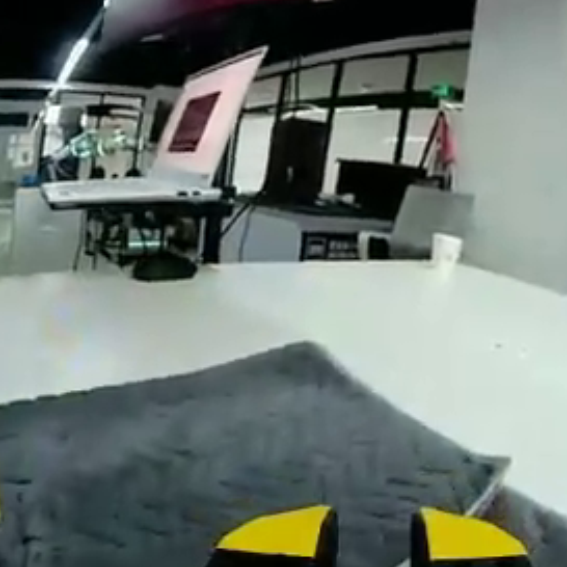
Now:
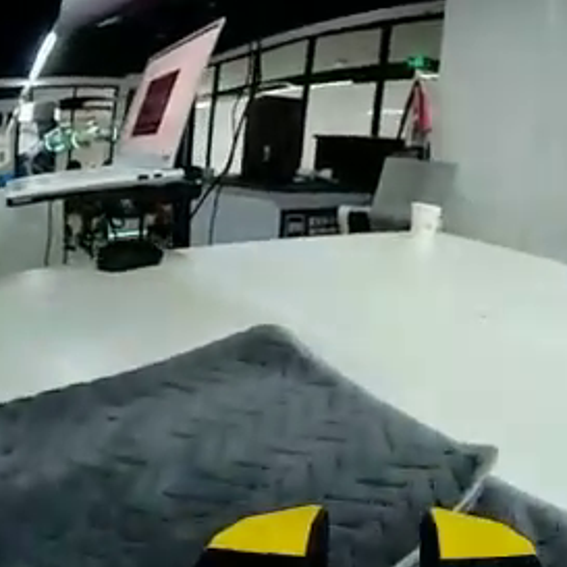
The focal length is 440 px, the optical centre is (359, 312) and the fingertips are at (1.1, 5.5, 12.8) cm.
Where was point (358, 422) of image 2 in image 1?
[388, 431]
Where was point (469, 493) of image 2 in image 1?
[482, 497]
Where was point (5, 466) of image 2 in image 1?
[63, 451]
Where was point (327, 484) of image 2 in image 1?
[362, 483]
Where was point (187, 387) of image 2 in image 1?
[232, 392]
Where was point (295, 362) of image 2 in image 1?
[331, 377]
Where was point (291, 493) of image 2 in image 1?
[331, 488]
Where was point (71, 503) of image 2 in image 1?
[131, 487]
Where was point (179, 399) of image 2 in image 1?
[225, 403]
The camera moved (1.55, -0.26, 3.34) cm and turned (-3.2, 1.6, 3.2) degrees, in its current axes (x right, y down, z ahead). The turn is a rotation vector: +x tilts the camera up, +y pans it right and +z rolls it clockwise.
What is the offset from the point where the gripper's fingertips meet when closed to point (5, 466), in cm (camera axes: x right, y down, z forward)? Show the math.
Same point in image 1: (63, 451)
Lens distortion: too large to triangulate
Estimated depth ≈ 16.0 cm
Right of the camera ≈ -18.3 cm
Down from the camera ≈ 7.9 cm
Offset = (right, down, depth) - fingertips = (-18.3, 7.9, 16.0) - (1.1, 5.5, 12.8) = (-19.4, 2.4, 3.2) cm
Between the fingers? no
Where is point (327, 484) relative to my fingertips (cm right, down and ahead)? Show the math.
Same point in image 1: (362, 483)
Lens distortion: too large to triangulate
Estimated depth ≈ 19.4 cm
Right of the camera ≈ -1.5 cm
Down from the camera ≈ 8.1 cm
Offset = (right, down, depth) - fingertips = (-1.5, 8.1, 19.4) - (1.1, 5.5, 12.8) = (-2.6, 2.6, 6.6) cm
Between the fingers? no
